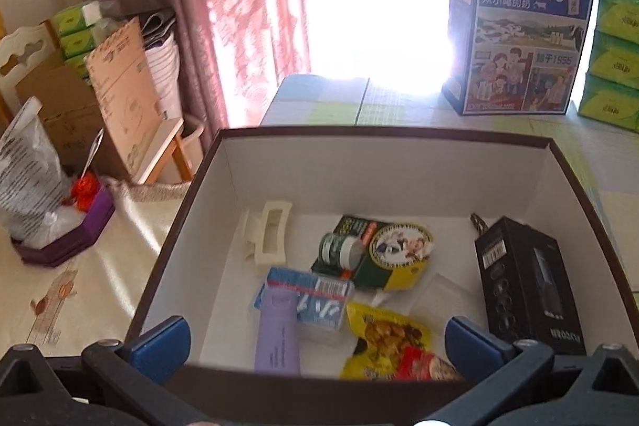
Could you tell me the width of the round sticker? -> ~63 millimetres.
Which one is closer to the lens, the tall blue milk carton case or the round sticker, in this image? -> The round sticker.
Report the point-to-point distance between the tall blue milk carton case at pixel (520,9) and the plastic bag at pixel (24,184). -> ~1120 millimetres.
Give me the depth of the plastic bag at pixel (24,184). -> ~788 millimetres.
